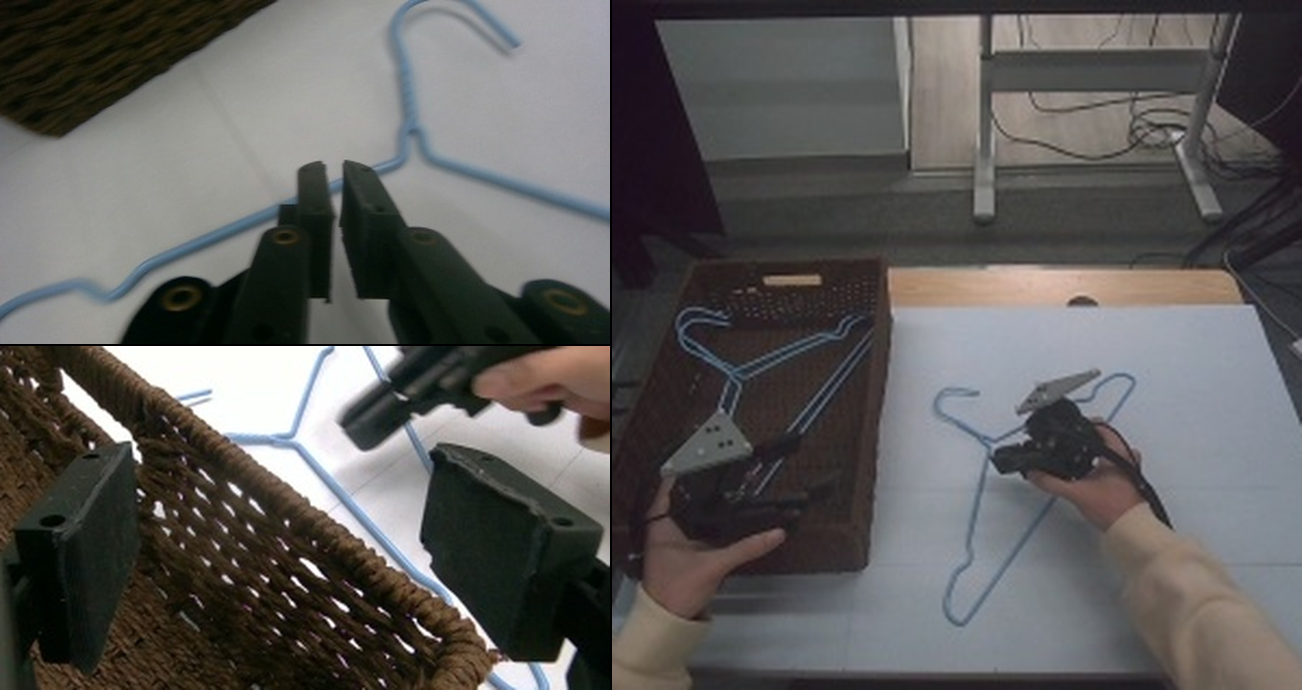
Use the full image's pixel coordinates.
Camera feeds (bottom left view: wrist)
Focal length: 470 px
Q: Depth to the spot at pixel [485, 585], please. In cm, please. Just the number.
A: 9.7
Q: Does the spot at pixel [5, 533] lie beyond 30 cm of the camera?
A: no
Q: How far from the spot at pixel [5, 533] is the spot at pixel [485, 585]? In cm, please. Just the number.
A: 25.0
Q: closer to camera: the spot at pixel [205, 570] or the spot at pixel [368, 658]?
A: spot at pixel [368, 658]
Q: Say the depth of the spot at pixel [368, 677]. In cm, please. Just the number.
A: 16.3
